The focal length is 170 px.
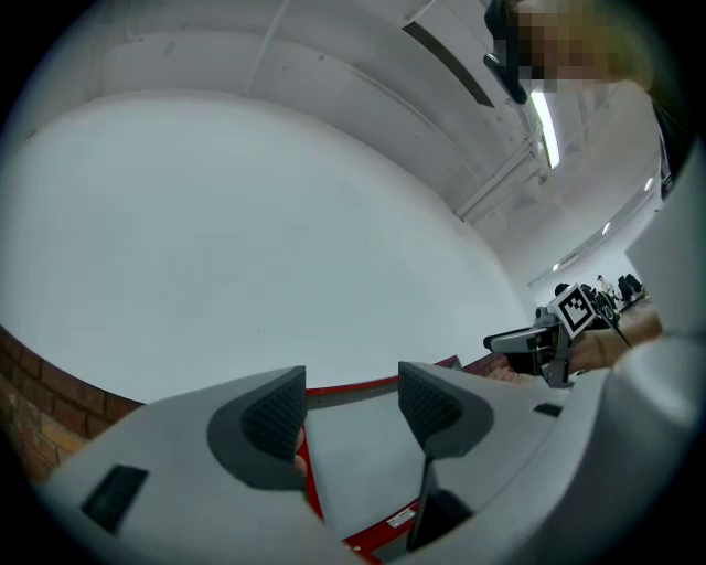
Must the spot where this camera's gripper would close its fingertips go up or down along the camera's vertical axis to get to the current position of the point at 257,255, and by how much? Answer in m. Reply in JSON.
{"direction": "up", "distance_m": 0.097}

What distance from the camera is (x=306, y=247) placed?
305 millimetres

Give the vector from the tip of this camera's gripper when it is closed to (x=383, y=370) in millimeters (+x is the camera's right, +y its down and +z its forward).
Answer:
(41, 93, 148)

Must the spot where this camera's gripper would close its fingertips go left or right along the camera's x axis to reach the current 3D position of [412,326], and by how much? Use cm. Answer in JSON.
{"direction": "right", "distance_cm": 11.9}

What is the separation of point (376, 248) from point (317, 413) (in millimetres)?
368

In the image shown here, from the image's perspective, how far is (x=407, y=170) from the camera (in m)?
1.509

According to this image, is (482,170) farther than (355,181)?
Yes

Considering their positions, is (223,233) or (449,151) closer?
(223,233)

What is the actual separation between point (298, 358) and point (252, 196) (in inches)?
12.84

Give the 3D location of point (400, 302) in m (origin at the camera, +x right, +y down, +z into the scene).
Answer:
(0.106, 0.046, 0.366)

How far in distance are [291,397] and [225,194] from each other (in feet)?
1.239

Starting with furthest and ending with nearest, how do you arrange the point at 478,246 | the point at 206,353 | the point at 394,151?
the point at 478,246 → the point at 394,151 → the point at 206,353

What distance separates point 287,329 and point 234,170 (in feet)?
1.306

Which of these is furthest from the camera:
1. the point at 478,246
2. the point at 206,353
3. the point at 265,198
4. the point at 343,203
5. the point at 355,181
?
the point at 478,246

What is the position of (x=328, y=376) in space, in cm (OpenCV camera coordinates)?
(-3.6, 13.0, 21.0)

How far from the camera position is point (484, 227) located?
238.1 cm

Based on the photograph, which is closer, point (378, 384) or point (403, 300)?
point (378, 384)

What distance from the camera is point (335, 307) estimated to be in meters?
0.274

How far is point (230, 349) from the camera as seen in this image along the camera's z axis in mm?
166

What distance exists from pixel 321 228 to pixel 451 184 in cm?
213.3

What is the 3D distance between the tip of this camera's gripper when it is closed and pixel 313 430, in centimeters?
13.6

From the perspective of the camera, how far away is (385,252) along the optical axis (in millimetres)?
438

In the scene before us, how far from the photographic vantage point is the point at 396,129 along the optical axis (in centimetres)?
115.1

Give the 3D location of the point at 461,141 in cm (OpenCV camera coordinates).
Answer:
(123.2, -161.7, 136.1)

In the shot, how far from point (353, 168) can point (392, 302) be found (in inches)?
26.25

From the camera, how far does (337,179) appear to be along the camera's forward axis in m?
0.523

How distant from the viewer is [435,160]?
1429mm
